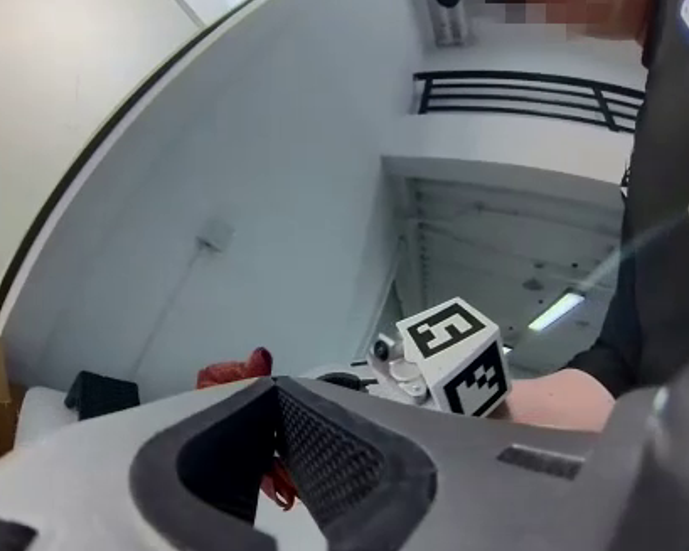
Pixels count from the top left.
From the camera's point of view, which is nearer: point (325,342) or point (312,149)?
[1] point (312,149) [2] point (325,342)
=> [1] point (312,149)
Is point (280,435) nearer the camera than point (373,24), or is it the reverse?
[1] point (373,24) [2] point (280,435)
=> [2] point (280,435)
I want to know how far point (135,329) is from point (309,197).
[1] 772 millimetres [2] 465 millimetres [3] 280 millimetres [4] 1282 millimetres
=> [1] 772 millimetres
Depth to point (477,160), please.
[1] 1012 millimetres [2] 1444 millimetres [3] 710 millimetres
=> [2] 1444 millimetres
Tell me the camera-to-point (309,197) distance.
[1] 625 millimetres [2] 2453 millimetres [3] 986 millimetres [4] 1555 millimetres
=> [3] 986 millimetres
